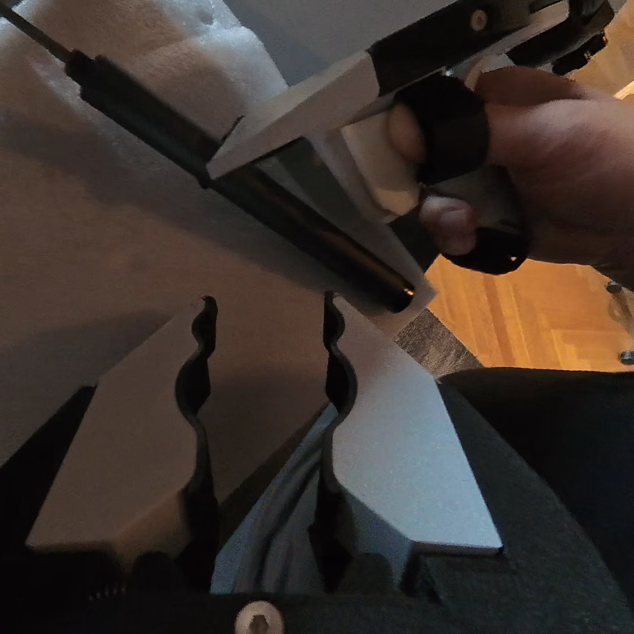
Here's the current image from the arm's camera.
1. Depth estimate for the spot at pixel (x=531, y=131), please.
16 cm
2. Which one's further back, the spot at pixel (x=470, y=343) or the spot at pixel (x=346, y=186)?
The spot at pixel (x=470, y=343)
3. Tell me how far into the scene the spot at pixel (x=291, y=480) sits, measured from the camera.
16 cm
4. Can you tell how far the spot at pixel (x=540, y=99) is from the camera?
18 cm
